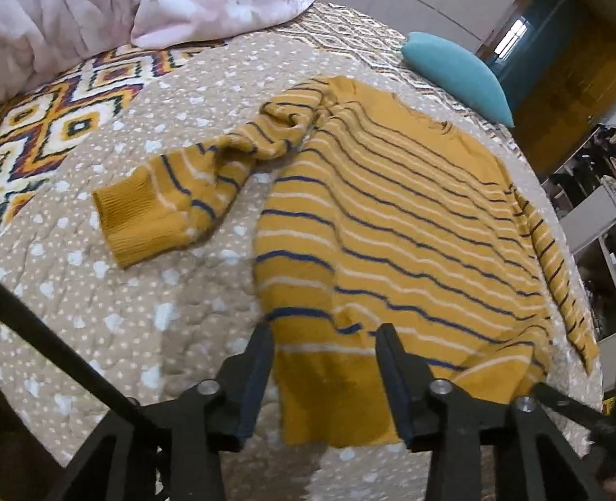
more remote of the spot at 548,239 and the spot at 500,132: spot at 500,132
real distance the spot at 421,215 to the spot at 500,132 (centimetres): 73.3
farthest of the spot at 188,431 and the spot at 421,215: spot at 421,215
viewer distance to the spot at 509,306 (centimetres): 27.2
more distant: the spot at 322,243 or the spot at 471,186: spot at 471,186
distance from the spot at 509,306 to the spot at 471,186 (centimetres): 19.4
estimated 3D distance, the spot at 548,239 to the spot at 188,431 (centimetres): 53.7
